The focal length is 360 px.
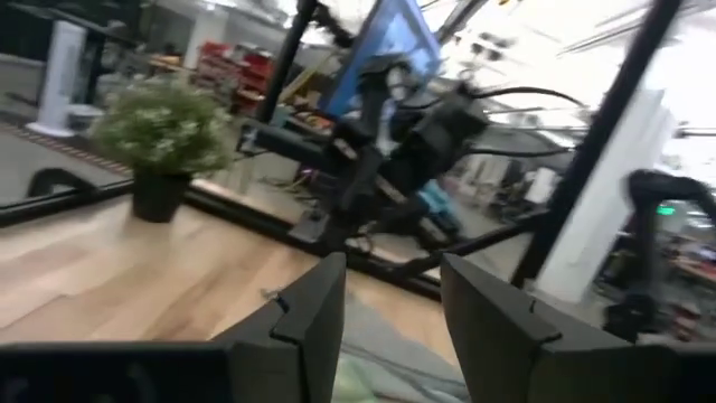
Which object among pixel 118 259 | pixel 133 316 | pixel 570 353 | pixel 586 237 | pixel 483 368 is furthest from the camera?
pixel 586 237

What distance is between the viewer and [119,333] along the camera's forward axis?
0.35 metres

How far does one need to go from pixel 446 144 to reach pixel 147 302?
0.40m

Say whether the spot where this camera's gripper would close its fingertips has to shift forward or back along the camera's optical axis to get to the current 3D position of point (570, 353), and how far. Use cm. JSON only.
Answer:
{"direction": "back", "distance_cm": 5.9}

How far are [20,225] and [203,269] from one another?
224 mm

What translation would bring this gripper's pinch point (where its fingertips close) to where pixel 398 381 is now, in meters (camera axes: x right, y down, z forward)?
(0.034, 0.189, 0.319)

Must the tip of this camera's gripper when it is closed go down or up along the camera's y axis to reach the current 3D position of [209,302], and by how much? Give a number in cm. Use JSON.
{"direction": "down", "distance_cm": 10.3}

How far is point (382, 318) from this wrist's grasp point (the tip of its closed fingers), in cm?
44.8

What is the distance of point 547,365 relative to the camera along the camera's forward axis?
55mm

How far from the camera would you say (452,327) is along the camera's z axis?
94mm

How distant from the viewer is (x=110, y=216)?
560 mm

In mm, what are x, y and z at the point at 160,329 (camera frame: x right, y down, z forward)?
(-212, 131, 380)

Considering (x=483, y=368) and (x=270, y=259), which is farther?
(x=270, y=259)

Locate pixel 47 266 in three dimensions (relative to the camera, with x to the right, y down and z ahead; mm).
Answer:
(-353, 69, 403)

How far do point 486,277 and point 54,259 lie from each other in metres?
0.51

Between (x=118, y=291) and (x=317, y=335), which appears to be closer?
(x=317, y=335)

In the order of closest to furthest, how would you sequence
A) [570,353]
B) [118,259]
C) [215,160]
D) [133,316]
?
[570,353] < [133,316] < [118,259] < [215,160]

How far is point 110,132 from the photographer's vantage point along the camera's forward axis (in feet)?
1.69

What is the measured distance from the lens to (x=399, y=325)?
1.875 ft

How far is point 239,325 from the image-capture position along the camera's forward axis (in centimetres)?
6.4

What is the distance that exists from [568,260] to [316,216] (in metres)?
3.67

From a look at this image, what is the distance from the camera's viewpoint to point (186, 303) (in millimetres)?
435

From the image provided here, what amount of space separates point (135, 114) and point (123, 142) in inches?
1.76

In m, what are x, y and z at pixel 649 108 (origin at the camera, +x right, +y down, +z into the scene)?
(2.671, -0.902, 3.322)

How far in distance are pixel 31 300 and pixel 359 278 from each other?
0.47 m

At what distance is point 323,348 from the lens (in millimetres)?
74

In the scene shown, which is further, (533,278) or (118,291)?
(533,278)
